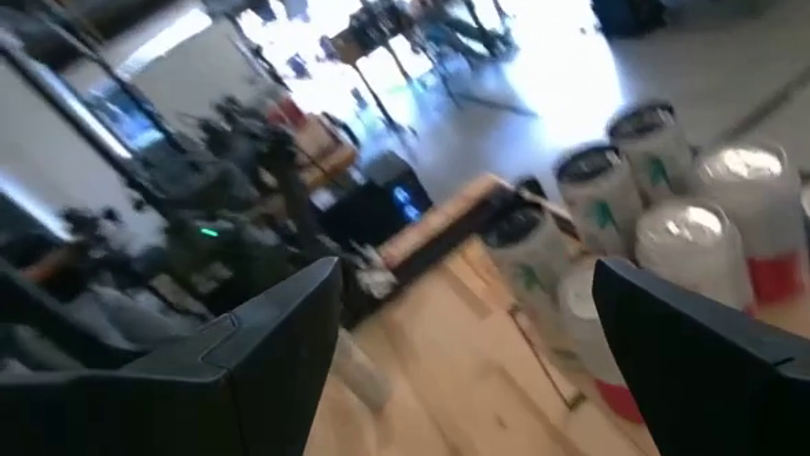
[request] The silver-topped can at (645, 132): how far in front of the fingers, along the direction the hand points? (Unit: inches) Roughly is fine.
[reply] approx. 9 in
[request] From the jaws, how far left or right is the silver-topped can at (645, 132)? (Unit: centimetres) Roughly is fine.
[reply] 14 cm to the right
